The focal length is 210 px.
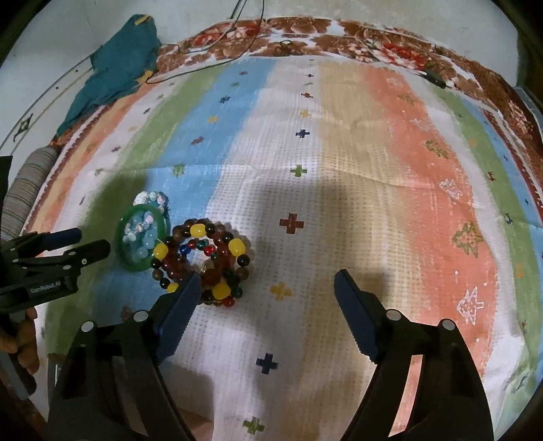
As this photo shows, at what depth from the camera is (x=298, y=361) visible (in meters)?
0.12

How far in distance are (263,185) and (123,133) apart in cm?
34.5

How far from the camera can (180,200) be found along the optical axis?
8.34 inches

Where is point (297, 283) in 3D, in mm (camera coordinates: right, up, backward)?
(20, -47, -155)

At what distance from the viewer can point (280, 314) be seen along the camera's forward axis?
144 mm

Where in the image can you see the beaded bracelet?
(203, 261)

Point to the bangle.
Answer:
[120,237]

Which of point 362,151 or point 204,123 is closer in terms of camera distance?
point 362,151

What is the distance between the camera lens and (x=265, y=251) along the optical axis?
0.559ft

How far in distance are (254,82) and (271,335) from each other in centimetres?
40.3

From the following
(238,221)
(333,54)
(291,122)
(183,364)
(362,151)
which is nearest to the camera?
(183,364)

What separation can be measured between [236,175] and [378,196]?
0.15 meters

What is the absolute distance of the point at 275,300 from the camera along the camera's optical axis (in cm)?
15.0

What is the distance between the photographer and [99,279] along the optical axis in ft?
0.56

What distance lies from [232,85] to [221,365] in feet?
1.42

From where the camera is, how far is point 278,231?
0.582ft

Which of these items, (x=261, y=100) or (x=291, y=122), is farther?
(x=261, y=100)

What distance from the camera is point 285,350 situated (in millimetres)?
130

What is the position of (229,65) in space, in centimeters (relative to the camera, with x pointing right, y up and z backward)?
(-10.4, 39.2, -41.1)
